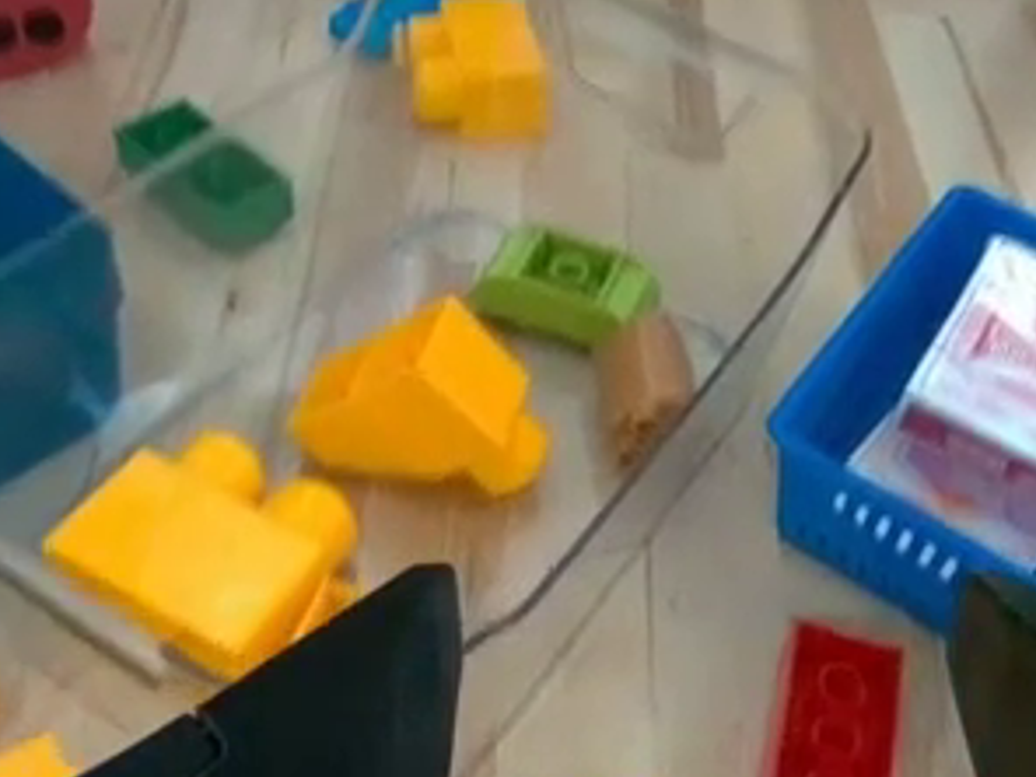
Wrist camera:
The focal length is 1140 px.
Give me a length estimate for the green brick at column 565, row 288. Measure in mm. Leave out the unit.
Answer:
57
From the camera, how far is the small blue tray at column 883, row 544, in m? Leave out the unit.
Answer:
0.335
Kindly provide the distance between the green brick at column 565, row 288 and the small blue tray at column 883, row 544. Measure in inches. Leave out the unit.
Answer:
5.5
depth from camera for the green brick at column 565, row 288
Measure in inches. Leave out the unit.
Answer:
15.5
